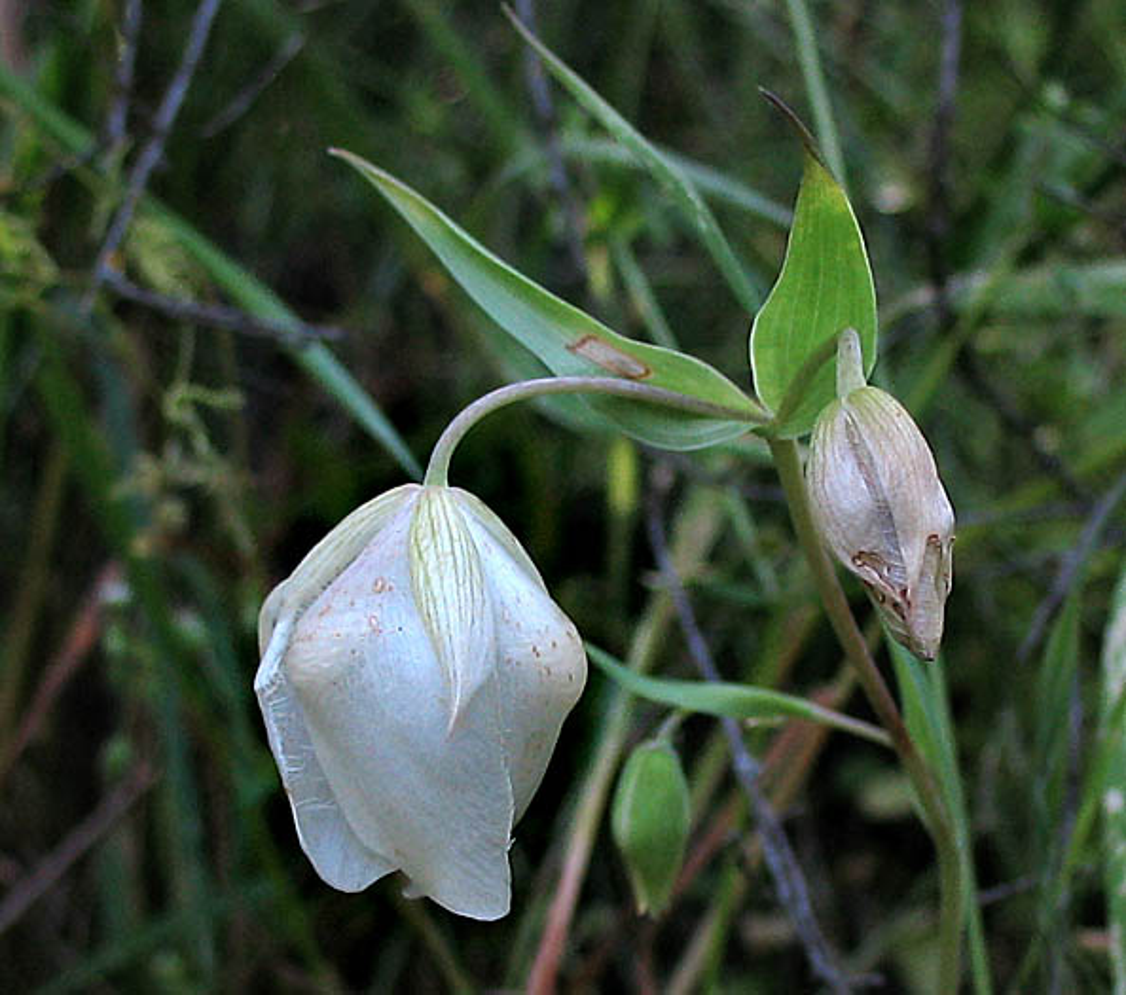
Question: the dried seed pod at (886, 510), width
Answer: 0.8 centimetres.

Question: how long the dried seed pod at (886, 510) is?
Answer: 1.9 centimetres.

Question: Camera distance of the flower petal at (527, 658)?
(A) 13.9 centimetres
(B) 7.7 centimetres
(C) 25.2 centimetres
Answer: A

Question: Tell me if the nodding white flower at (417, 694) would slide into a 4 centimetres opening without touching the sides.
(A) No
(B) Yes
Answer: B

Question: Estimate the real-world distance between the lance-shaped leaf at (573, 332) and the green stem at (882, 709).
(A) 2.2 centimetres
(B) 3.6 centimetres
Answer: B

